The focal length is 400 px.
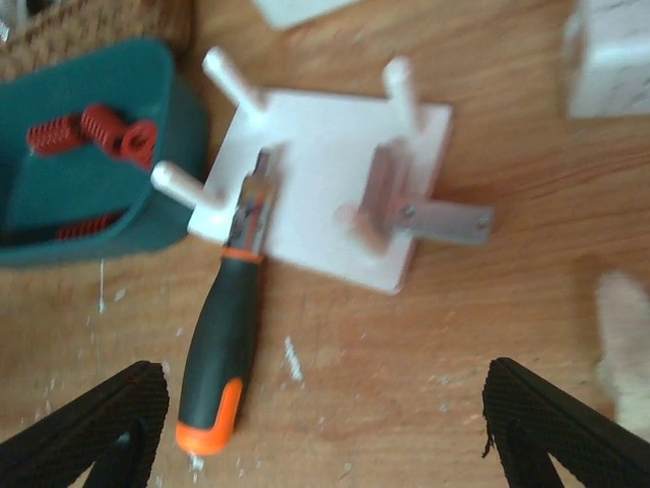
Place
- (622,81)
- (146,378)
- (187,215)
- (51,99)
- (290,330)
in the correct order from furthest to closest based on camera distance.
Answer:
(51,99) → (187,215) → (290,330) → (622,81) → (146,378)

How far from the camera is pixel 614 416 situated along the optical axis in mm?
185

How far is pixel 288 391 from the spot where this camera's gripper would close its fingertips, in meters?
0.159

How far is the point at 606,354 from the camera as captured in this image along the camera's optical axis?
0.575ft

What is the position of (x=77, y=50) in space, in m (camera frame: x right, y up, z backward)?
(-0.205, 0.160, -0.327)

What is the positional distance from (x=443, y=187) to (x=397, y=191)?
34 millimetres

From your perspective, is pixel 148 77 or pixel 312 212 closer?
pixel 312 212

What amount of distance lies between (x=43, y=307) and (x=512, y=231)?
372 millimetres

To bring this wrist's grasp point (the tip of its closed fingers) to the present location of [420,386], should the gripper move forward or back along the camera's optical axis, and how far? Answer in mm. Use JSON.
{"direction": "forward", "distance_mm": 122}

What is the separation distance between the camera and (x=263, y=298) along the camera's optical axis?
0.267 metres

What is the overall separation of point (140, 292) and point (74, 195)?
13.2 cm

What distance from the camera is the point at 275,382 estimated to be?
0.246 metres

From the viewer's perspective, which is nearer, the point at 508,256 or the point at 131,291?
the point at 508,256

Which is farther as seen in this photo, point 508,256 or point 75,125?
point 75,125

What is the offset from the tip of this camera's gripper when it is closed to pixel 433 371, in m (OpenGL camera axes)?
(0.061, -0.039, -0.122)

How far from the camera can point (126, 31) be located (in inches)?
12.53

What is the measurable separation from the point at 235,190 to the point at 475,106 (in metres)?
0.173

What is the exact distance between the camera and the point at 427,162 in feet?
0.786

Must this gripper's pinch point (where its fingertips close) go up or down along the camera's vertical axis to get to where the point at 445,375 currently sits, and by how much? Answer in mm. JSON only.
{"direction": "down", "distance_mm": 40}

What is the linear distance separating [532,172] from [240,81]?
19.3cm

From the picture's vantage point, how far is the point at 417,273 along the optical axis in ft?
0.776

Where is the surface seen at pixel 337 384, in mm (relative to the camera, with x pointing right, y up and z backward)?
(10, -84, -233)

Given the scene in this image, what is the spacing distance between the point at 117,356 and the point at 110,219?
10.4 centimetres

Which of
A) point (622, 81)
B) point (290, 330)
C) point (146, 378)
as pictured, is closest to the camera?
point (146, 378)

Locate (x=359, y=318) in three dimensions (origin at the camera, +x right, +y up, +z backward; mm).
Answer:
(23, -47, -241)

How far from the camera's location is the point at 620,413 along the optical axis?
0.172 metres

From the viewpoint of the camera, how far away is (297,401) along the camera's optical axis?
0.238 meters
